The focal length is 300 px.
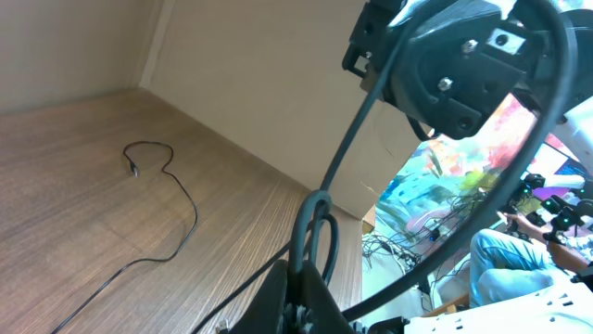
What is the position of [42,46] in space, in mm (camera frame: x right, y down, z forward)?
(-488, -231, 569)

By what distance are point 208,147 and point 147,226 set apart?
350mm

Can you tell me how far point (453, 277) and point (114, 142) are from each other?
2481 mm

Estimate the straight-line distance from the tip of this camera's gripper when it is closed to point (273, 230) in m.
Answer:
0.607

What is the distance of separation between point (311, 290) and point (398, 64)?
0.342ft

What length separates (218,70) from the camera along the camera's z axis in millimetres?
854

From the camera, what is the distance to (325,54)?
77.7 cm

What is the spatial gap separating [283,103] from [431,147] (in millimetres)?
1923

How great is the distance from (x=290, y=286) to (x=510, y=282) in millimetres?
1728

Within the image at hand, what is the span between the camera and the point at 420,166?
249.5cm

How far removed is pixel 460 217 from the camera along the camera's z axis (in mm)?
2449

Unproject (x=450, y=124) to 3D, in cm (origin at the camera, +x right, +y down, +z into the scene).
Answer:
(8.0, -2.2, 15.6)

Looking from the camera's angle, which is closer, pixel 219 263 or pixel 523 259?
pixel 219 263

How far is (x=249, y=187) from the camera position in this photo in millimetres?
777

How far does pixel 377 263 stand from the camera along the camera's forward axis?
2359 millimetres

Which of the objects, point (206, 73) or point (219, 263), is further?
point (206, 73)

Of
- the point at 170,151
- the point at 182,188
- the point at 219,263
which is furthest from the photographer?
the point at 170,151

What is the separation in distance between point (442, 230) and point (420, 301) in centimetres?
64.2

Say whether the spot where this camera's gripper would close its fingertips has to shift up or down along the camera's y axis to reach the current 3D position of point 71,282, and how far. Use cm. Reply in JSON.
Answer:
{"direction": "down", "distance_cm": 11.9}

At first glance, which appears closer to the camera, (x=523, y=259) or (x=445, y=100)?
(x=445, y=100)

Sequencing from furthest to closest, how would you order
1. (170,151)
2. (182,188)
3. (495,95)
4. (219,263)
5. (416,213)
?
(416,213), (170,151), (182,188), (219,263), (495,95)

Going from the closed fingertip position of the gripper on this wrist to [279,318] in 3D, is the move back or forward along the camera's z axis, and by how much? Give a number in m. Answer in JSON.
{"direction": "back", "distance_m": 0.036}

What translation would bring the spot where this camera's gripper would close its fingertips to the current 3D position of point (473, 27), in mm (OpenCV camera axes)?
(83, -99, 43)

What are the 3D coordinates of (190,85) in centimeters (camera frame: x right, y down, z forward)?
(-31.7, -24.3, 88.9)

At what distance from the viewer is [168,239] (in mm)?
527

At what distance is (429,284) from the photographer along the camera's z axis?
96.62 inches

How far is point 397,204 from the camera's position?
265.9 cm
